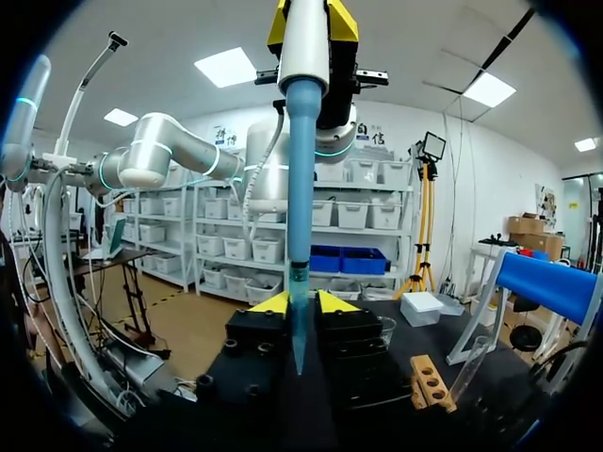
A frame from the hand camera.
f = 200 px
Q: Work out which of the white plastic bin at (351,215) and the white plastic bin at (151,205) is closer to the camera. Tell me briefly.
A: the white plastic bin at (351,215)
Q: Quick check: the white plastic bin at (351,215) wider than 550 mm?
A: No.
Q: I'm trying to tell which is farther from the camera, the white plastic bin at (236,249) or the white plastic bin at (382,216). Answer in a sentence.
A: The white plastic bin at (236,249) sits farther back.
